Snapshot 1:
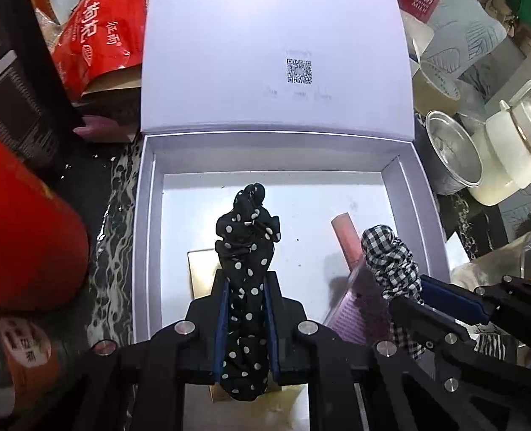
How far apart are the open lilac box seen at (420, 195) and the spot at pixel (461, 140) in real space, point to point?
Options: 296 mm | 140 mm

140 mm

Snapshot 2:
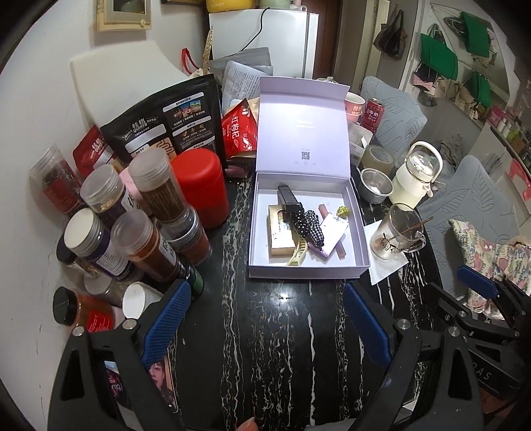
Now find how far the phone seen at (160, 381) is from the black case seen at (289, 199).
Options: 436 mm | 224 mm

436 mm

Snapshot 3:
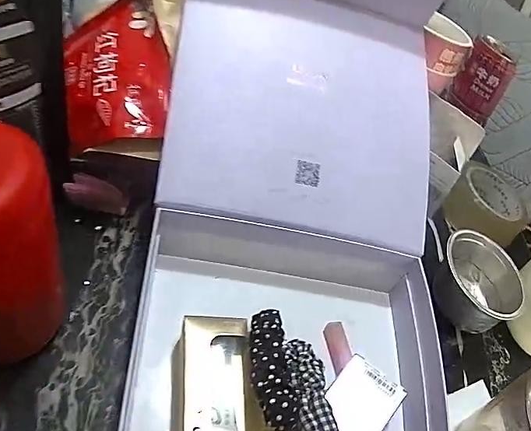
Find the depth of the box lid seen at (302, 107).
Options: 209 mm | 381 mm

381 mm

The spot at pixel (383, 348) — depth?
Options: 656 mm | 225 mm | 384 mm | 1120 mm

384 mm

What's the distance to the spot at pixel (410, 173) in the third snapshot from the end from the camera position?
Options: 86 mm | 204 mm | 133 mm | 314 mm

204 mm

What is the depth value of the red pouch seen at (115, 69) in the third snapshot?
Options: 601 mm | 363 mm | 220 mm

363 mm

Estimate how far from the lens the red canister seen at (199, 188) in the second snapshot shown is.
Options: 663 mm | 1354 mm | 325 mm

325 mm

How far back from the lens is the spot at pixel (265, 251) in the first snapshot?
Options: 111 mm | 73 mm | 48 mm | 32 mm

111 mm

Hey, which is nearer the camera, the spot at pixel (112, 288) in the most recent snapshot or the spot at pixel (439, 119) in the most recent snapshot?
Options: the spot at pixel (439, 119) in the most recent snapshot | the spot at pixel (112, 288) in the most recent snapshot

the spot at pixel (112, 288) in the most recent snapshot

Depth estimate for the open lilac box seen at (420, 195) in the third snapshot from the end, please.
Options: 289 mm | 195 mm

195 mm

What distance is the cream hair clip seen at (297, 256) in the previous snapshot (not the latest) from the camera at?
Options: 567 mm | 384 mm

384 mm

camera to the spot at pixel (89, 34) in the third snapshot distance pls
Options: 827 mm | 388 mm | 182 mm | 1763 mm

388 mm

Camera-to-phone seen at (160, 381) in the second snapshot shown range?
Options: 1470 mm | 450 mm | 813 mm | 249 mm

249 mm

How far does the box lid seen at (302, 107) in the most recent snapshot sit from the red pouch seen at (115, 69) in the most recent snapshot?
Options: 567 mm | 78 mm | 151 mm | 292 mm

151 mm

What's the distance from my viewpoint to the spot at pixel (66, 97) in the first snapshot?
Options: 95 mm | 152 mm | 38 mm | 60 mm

152 mm

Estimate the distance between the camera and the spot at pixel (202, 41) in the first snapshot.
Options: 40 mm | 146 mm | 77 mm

146 mm

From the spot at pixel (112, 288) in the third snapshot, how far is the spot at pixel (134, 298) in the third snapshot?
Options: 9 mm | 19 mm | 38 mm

19 mm

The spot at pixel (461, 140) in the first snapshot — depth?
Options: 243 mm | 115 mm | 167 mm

243 mm

